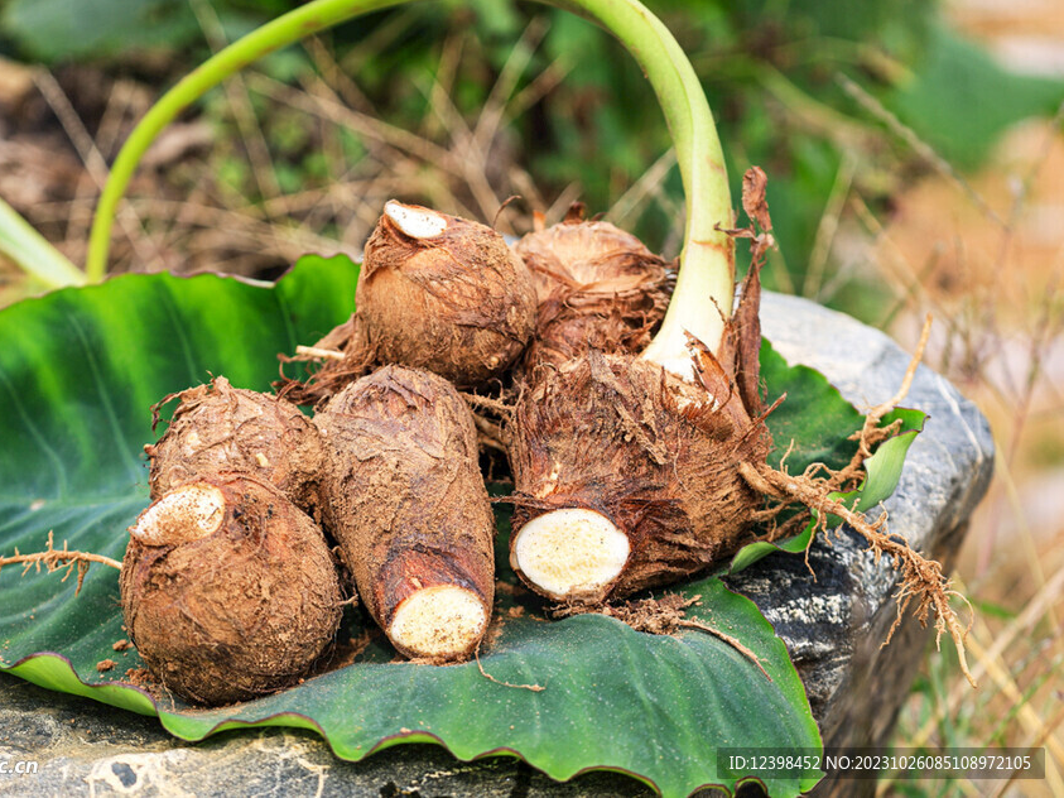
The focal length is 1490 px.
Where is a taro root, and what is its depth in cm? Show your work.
Location: (646, 451)
Endpoints: (545, 594), (759, 174)
Span in pixels = √((759 - 545)² + (594 - 174)²) = 471 px
Actual span ≈ 15.6 cm
Depth = focal length · actual span / span in pixels = 1490 · 15.6 / 471 = 49.4 cm
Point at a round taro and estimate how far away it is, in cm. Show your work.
Location: (230, 591)
Endpoints: (183, 488), (273, 690)
Span in pixels = √((273 - 183)² + (690 - 488)²) = 221 px
Actual span ≈ 6.9 cm
Depth = focal length · actual span / span in pixels = 1490 · 6.9 / 221 = 46.5 cm
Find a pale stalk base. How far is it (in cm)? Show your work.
Location: (571, 553)
Endpoints: (511, 553), (627, 554)
Span in pixels = √((627 - 511)² + (554 - 553)²) = 116 px
Actual span ≈ 3.8 cm
Depth = focal length · actual span / span in pixels = 1490 · 3.8 / 116 = 48.8 cm
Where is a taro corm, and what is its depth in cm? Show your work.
Location: (410, 510)
Endpoints: (379, 370), (447, 659)
Span in pixels = √((447 - 379)² + (659 - 370)²) = 297 px
Actual span ≈ 9.6 cm
Depth = focal length · actual span / span in pixels = 1490 · 9.6 / 297 = 48.2 cm
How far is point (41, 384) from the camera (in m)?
0.64
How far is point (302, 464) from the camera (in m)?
0.49
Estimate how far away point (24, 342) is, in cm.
64.0
